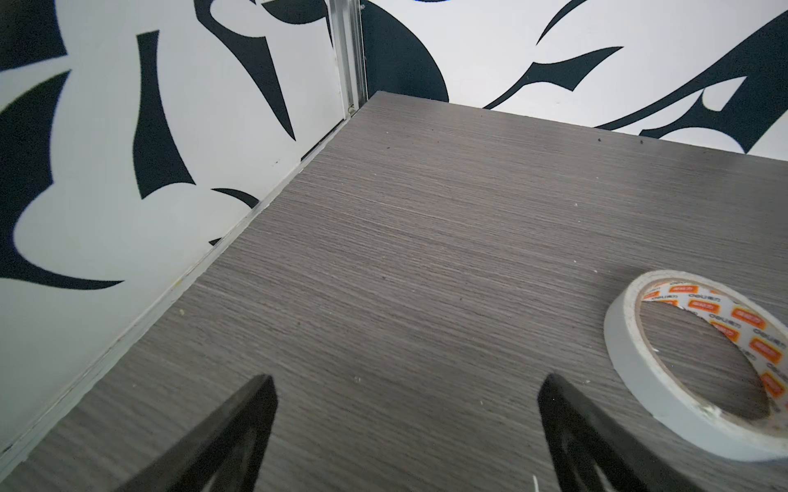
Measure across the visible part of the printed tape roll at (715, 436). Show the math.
Real size ≈ 9.3 cm
Edge pixels: (696, 275), (696, 445)
Size in pixels = 445 - 275 = 170 px
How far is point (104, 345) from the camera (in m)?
0.22
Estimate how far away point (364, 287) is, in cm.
20.4
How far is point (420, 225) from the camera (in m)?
0.24
